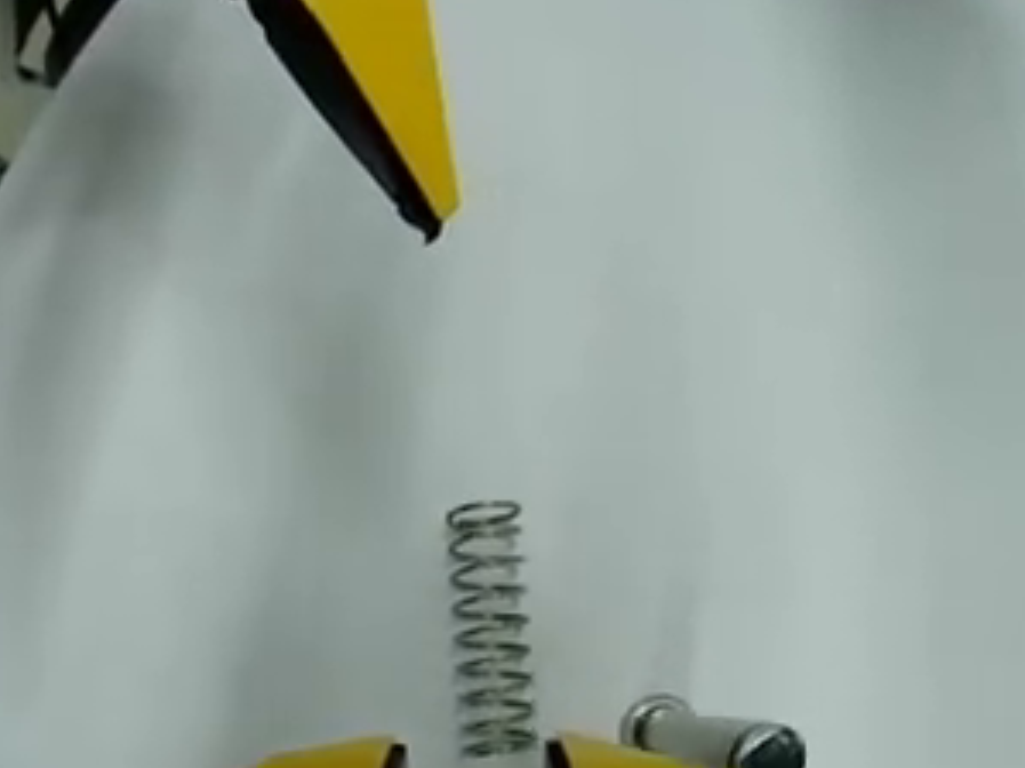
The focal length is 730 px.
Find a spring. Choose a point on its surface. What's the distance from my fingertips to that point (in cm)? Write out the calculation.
Where the fingertips would meet: at (470, 767), depth ≈ 12.5 cm
Spring: at (495, 697), depth ≈ 14.2 cm
Ahead = object depth - fingertip depth = 14.2 - 12.5 = 1.7 cm
Right of the fingertips ≈ 0.5 cm
Down from the fingertips ≈ -0.8 cm
Total distance = √(ahead² + right² + down²) = √(1.7² + 0.5² + (-0.8)²) = 1.9 cm
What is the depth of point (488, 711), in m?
0.141
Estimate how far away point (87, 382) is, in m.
0.165
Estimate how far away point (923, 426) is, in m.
0.166
